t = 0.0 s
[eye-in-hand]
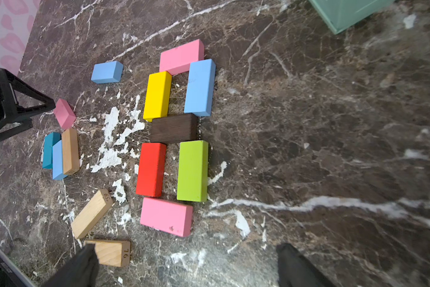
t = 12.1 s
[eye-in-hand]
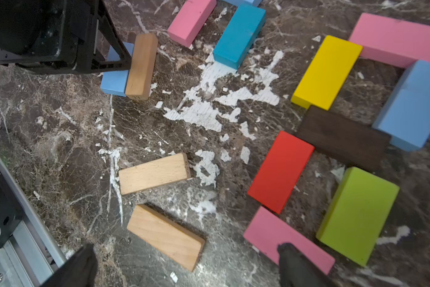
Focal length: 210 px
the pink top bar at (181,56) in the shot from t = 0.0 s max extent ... 6.4 centimeters.
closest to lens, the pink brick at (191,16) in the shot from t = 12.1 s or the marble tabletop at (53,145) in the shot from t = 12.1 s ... The pink brick.
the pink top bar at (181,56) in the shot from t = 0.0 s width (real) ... 3.4 centimeters.
